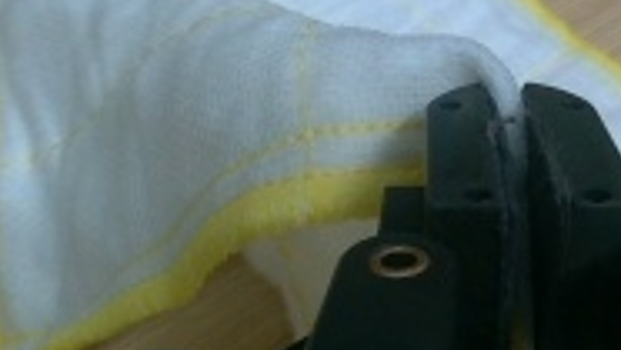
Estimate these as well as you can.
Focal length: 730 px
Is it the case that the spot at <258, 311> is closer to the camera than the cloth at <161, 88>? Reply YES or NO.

NO.

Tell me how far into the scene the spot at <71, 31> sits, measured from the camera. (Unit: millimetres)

It's about 187 millimetres away.

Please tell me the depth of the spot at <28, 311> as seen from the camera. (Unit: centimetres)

It's 17.5 centimetres away.

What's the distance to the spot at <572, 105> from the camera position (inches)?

Estimated at 3.8 inches.

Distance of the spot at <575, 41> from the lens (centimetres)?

The spot at <575, 41> sits about 24.4 centimetres away.

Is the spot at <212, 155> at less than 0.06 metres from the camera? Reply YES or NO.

NO.

